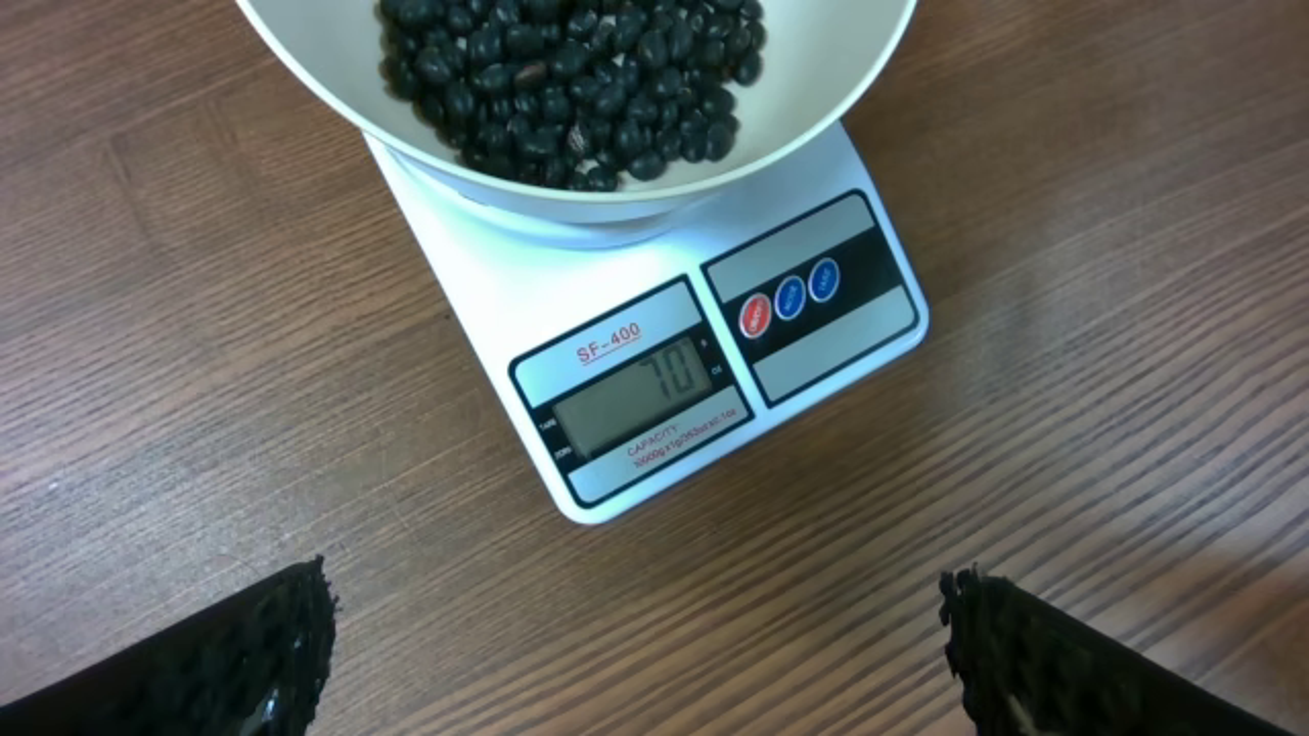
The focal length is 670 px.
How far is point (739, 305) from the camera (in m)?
0.230
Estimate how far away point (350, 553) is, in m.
0.224
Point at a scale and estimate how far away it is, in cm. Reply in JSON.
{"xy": [661, 344], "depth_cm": 22.5}
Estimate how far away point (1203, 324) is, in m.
0.283
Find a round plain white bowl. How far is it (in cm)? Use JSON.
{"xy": [833, 37], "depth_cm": 18.2}
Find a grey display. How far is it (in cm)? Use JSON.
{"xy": [657, 387], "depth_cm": 22.5}
